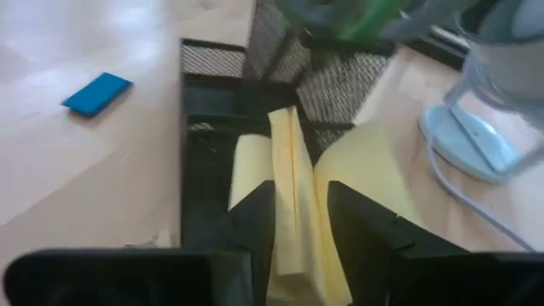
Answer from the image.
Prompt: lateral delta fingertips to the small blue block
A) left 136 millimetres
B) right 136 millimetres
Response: A

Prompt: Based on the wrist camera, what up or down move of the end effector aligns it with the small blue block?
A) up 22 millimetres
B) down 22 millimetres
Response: A

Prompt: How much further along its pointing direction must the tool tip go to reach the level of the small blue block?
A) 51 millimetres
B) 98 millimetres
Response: B

